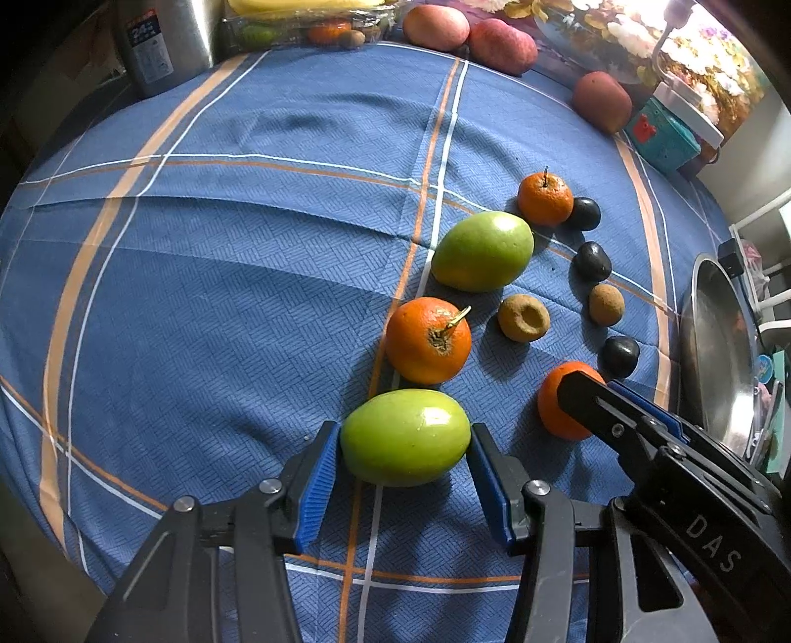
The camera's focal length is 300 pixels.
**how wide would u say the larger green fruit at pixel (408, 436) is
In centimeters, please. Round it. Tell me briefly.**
The real width of the larger green fruit at pixel (408, 436) is roughly 5 cm.

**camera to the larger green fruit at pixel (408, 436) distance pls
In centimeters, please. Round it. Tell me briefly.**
Looking through the camera, the larger green fruit at pixel (408, 436) is about 10 cm away.

